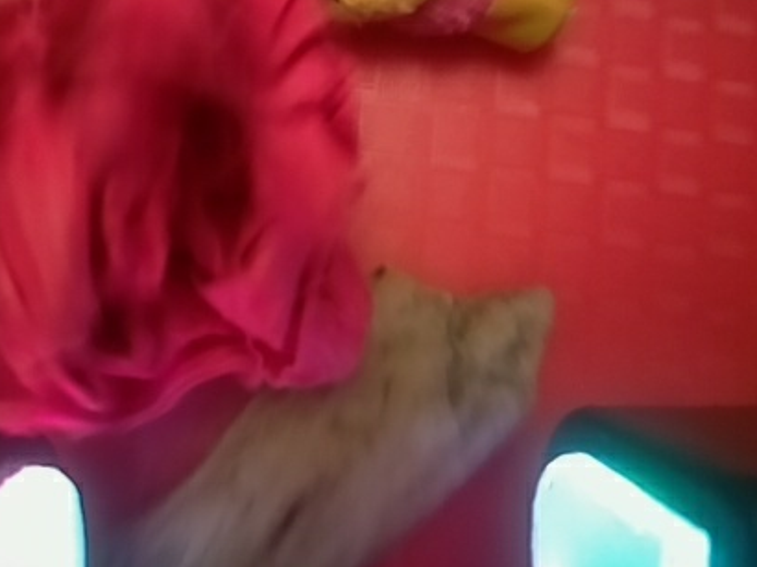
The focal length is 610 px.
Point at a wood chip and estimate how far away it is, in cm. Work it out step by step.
Location: (322, 462)
Edge pixels: (263, 395), (398, 537)
Apparent size = √((398 − 263)² + (537 − 395)²) = 196 px
True size ≈ 2.3 cm
Depth = focal length × true size / apparent size = 610 × 2.3 / 196 = 7.2 cm
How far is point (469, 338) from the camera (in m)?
0.071
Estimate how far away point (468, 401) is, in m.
0.068
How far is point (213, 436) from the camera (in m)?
0.077
